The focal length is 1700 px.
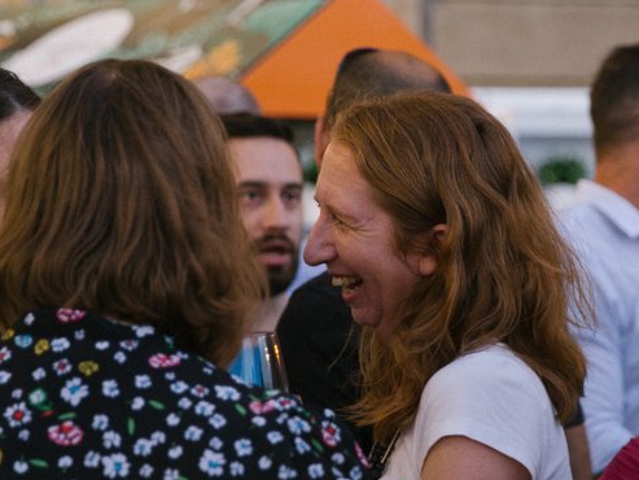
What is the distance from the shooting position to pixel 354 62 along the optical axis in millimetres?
4432

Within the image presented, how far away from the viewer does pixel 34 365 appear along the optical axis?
77.1 inches

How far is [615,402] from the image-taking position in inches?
178

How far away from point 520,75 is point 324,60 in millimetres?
5066

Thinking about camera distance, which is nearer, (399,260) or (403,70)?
(399,260)

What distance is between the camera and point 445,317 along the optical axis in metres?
2.69

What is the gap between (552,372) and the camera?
2676 millimetres

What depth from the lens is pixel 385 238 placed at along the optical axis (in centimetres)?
278

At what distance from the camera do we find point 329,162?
2.87 meters

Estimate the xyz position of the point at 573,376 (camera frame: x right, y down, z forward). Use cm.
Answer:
(41, 22, 271)

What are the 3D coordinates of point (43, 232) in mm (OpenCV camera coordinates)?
(-327, -8, 2024)

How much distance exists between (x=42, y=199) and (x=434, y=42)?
29.8 feet

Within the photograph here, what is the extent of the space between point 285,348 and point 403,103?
0.84m

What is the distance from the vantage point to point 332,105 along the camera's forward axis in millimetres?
4233

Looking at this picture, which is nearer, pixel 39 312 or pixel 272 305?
pixel 39 312

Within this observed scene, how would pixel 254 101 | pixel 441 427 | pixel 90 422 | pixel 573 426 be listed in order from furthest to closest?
pixel 254 101
pixel 573 426
pixel 441 427
pixel 90 422

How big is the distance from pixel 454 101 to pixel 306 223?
3.75 meters

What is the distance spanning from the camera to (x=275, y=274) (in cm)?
501

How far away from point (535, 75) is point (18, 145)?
924cm

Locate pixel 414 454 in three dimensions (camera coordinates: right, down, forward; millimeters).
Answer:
(147, 333, 2627)

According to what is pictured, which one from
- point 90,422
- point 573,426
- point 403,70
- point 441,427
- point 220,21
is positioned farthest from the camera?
point 220,21

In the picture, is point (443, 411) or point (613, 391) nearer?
point (443, 411)

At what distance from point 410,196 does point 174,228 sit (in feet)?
2.63
